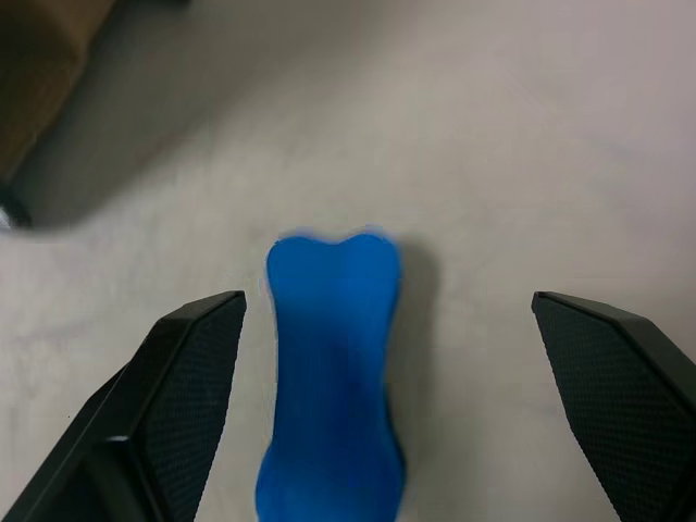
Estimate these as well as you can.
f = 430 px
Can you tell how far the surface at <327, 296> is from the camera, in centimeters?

Somewhere near 12.9 centimeters.

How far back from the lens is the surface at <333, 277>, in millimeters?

It's roughly 131 millimeters from the lens.

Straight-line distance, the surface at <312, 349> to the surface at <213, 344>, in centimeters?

My estimate is 4.3 centimeters.

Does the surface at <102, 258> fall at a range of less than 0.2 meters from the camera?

Yes

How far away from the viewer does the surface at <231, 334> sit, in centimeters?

Maybe 9.3 centimeters.

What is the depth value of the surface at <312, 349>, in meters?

0.121 meters or so.

